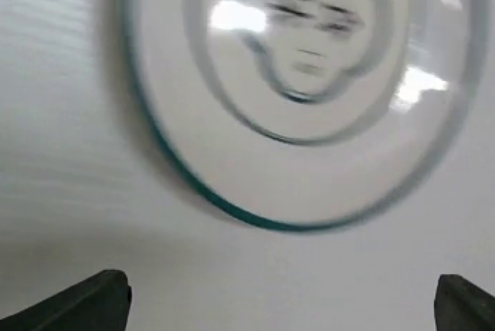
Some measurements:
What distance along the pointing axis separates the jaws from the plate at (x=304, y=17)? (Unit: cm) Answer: The approach-axis offset between the TCP and the plate at (x=304, y=17) is 14.4 centimetres.
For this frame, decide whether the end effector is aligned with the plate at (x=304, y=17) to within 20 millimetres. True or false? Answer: true
